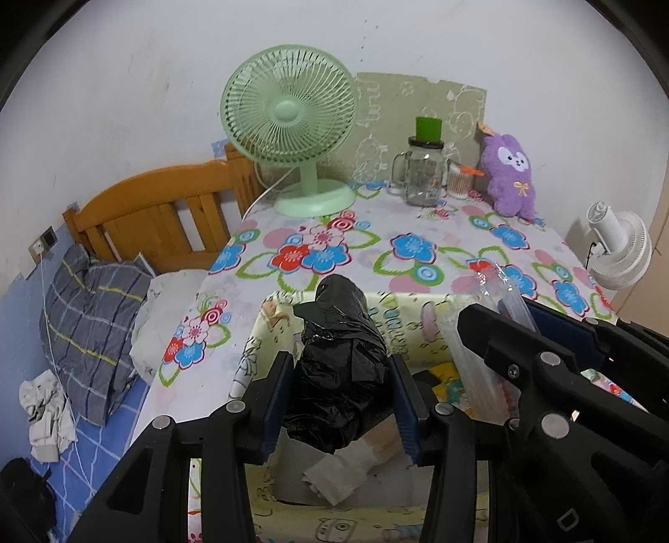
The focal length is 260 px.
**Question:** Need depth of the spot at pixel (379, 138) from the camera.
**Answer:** Depth: 20.7 in.

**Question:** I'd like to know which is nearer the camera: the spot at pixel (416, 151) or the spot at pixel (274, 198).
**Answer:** Looks like the spot at pixel (416, 151).

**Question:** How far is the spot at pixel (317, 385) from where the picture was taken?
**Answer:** I'd estimate 4.0 in.

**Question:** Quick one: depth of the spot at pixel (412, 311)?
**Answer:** The spot at pixel (412, 311) sits about 7.1 in away.

